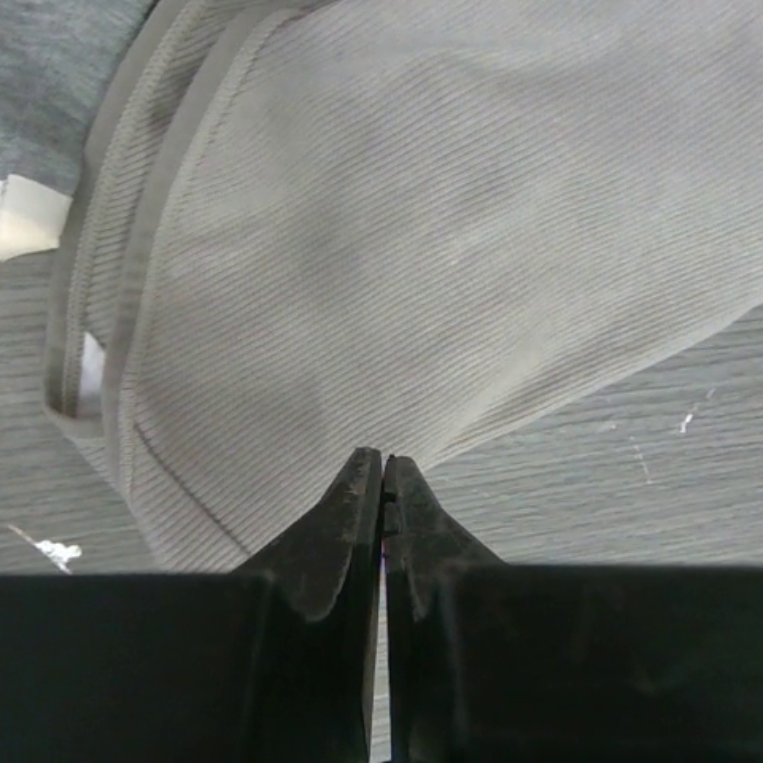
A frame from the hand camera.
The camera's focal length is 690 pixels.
**Question:** Is the grey cloth near (x=477, y=194) beyond where the jaws end up after a 100 millimeters advance along their pointing direction?
**Answer:** No.

**Question:** how much to nudge the hand left or right for the grey cloth near (x=477, y=194)
**Answer:** Right by 24 millimeters.

